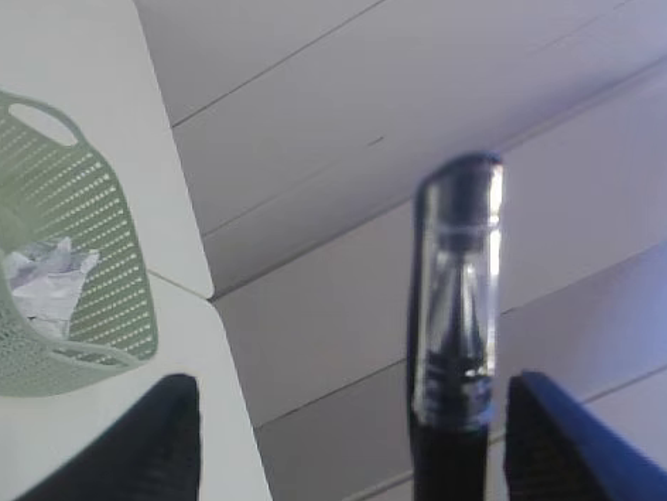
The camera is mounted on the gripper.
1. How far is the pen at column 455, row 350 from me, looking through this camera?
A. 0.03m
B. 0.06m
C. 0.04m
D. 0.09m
D
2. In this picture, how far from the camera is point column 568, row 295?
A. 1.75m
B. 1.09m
A
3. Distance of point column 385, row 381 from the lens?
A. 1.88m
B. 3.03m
A
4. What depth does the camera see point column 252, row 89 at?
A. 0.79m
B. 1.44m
B
